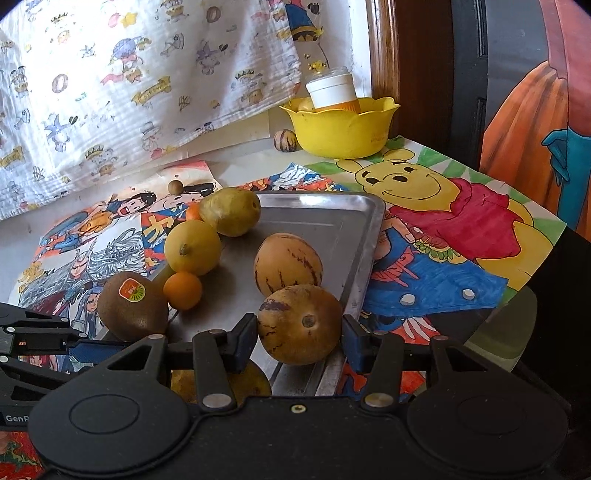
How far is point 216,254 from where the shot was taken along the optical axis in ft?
0.801

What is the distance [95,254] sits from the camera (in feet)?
1.005

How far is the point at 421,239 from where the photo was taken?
0.247m

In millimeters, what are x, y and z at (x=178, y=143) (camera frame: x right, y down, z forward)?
(-218, -204, 443)

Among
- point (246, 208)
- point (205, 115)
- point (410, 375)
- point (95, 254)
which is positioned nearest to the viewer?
point (410, 375)

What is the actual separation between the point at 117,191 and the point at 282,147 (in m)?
0.343

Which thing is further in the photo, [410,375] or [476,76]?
[476,76]

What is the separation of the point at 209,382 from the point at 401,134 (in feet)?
1.978

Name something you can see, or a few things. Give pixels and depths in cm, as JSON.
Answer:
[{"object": "striped pepino melon", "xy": [299, 323], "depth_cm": 13.2}, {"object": "metal tray", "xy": [332, 218], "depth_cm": 30.4}]

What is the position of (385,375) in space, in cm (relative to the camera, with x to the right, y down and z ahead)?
(2.3, 3.2, 6.5)

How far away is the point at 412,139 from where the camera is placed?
0.549 metres

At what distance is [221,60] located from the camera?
401mm

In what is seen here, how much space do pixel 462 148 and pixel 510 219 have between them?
1.365ft

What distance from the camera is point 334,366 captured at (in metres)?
0.151

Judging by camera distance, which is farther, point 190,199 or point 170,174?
point 170,174

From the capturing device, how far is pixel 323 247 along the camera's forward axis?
0.876ft

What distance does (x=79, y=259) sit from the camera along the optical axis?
0.304m

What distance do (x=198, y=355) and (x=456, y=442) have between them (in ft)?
0.245
